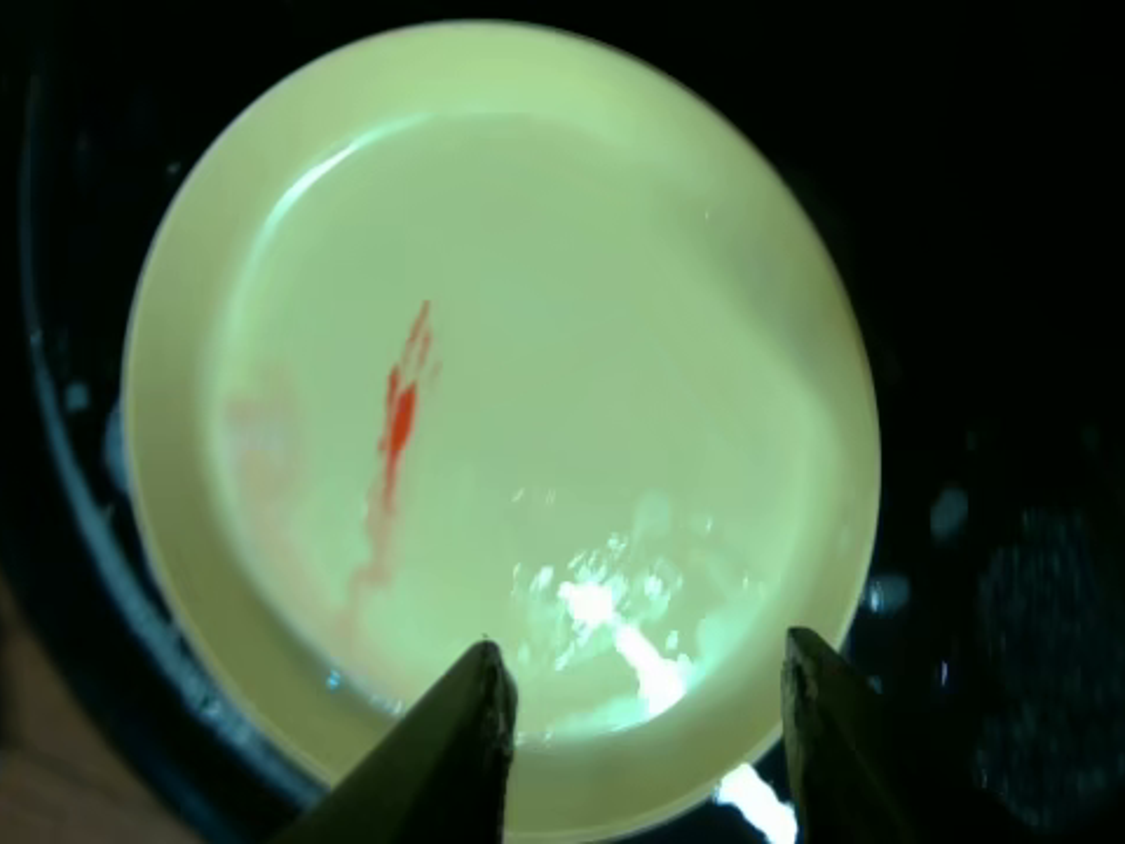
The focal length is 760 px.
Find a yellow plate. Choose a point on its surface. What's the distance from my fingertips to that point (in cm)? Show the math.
Where the fingertips would meet: pixel (622, 698), depth ≈ 9.5 cm
Yellow plate: pixel (502, 402), depth ≈ 17.9 cm
Forward = object depth − fingertip depth = 17.9 − 9.5 = 8.4 cm
Right of the fingertips ≈ -2.8 cm
Down from the fingertips ≈ -3.9 cm
Distance = √(forward² + right² + down²) = √(8.4² + (-2.8)² + (-3.9)²) = 9.7 cm
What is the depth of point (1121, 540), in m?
0.150
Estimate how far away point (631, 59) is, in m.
0.151
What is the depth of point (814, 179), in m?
0.156
